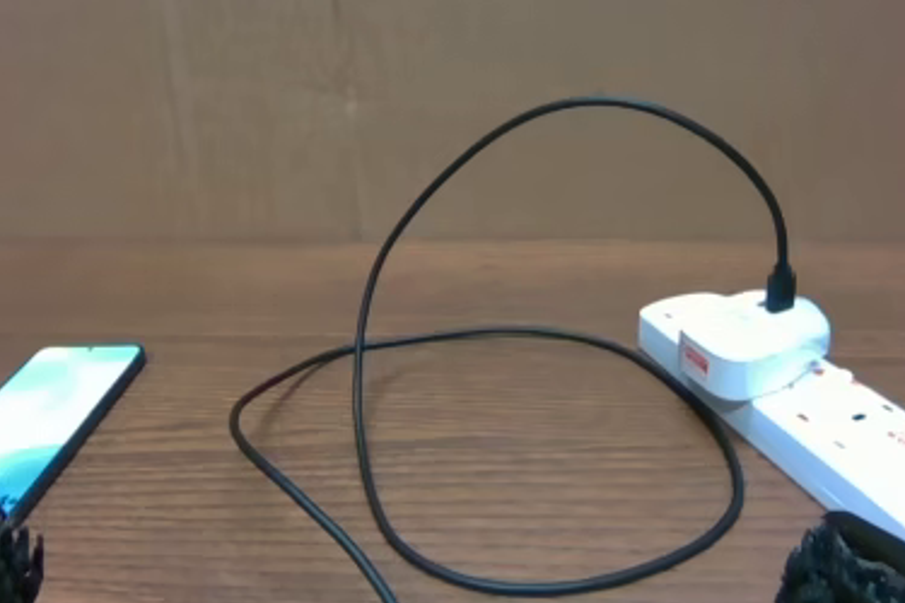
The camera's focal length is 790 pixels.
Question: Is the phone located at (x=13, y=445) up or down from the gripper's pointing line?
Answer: down

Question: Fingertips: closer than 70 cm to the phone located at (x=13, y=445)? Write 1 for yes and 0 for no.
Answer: 1

